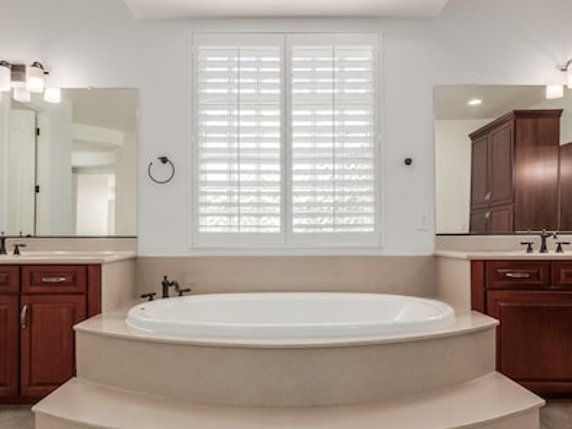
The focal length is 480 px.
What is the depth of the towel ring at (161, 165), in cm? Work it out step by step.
Opposite edges: (161, 155), (161, 185)
Physical size ≈ 20.3 cm
Apparent size = 185 - 155 = 30 px
Depth = focal length * physical size / apparent size = 480 * 20.3 / 30 = 324.8 cm
